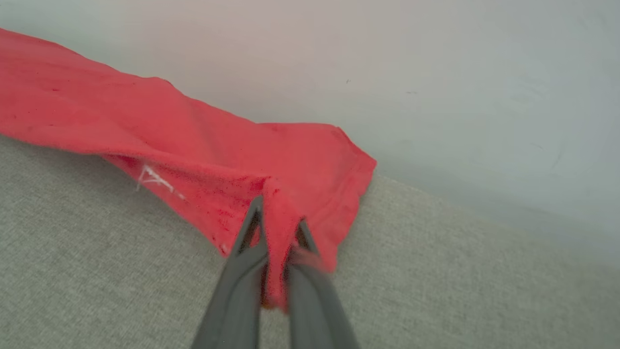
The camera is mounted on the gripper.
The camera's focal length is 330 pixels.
Is point [563, 343] less than 30 cm away from where the picture was taken? Reply YES or NO. -> YES
Quick one: depth of the pale wall at pixel [445, 48]? Answer in a sentence. -> The pale wall at pixel [445, 48] has a depth from the camera of 33.7 cm.
Now find how far the pale wall at pixel [445, 48] is from point [563, 343]. Answer in a sentence. -> The actual distance between point [563, 343] and the pale wall at pixel [445, 48] is close to 26.1 cm.
What's the depth to point [217, 258]? Tell me briefly. -> The camera depth at point [217, 258] is 17.8 cm.
Does point [345, 66] appear closer to the camera than point [584, 330] in this picture? Reply YES or NO. -> NO
